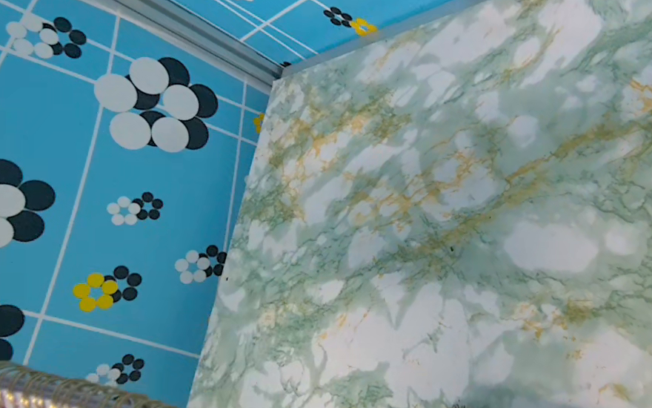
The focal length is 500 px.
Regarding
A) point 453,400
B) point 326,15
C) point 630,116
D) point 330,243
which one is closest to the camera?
point 630,116

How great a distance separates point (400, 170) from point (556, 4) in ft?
0.683

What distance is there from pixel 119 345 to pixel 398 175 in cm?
46.7

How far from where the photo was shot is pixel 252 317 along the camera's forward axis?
0.662 m

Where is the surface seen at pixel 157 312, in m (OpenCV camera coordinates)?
(-0.219, 0.144, 0.790)

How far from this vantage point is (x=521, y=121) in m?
0.402

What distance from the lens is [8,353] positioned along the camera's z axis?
0.710 m

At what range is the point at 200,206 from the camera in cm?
82.5

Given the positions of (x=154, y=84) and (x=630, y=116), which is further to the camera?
(x=154, y=84)

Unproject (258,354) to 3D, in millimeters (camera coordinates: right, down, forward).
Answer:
(-71, 166, 624)

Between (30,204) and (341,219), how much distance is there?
38.7 centimetres

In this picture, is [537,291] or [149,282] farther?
[149,282]

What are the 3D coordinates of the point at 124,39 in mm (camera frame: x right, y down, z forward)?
(-248, -200, 789)

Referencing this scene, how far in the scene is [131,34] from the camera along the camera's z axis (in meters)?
0.794

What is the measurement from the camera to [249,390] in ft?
2.021

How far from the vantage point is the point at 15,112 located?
0.729 m

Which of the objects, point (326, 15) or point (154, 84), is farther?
point (154, 84)

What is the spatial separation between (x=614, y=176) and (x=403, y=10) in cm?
37.6

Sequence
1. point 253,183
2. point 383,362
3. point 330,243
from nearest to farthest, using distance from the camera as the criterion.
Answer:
point 383,362, point 330,243, point 253,183

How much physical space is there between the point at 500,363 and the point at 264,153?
0.509 m

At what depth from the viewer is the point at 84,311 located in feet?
2.455

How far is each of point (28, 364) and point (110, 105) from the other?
1.024ft

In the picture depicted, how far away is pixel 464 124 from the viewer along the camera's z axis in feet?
1.500
